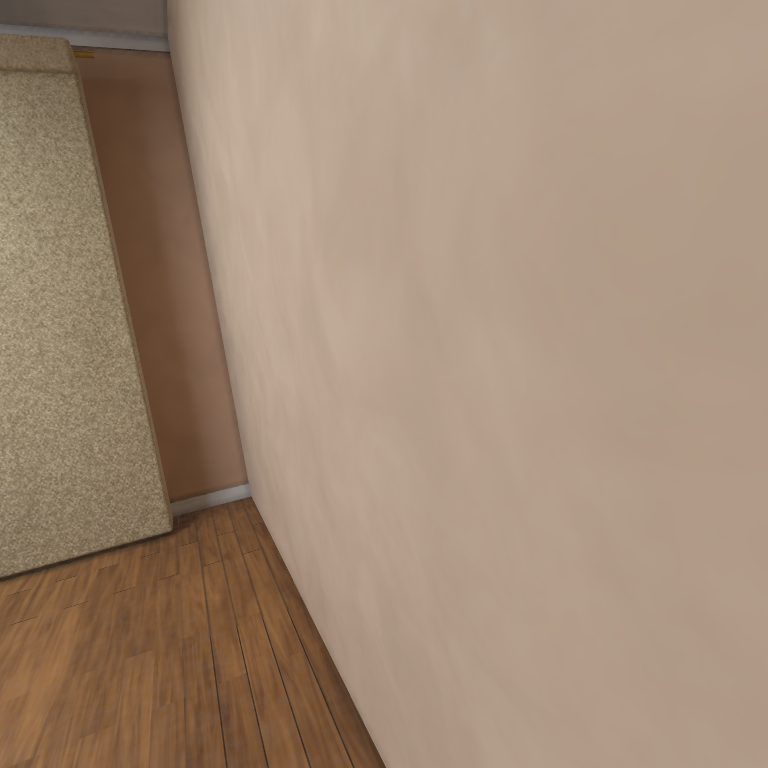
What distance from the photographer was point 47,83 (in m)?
2.72

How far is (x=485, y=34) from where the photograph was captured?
0.48 m

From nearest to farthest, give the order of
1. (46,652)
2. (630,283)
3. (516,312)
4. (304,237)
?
(630,283) → (516,312) → (304,237) → (46,652)

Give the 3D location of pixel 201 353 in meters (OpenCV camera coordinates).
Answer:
(-1.305, -0.218, 3.521)

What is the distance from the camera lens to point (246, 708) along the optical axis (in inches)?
65.60

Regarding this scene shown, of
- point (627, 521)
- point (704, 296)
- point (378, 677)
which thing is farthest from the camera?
point (378, 677)

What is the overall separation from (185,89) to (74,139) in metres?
0.69

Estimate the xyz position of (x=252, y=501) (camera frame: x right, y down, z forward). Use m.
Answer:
(-0.964, 0.862, 3.611)

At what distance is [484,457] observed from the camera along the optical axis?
24.30 inches

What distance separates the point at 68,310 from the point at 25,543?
1.38 metres

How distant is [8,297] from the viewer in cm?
274.1

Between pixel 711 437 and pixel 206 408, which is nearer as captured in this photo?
pixel 711 437

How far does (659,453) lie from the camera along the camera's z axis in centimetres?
38.4

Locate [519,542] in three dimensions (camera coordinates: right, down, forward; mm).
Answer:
(160, 187, 581)

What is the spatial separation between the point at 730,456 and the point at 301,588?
2.19 m

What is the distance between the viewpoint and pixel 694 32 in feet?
1.00

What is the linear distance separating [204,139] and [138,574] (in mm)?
2346

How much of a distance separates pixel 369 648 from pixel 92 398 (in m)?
2.44

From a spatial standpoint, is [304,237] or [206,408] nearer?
[304,237]

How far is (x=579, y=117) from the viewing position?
1.296ft

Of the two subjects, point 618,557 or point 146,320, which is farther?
point 146,320

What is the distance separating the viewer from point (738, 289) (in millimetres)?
309

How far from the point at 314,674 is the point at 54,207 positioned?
9.174ft
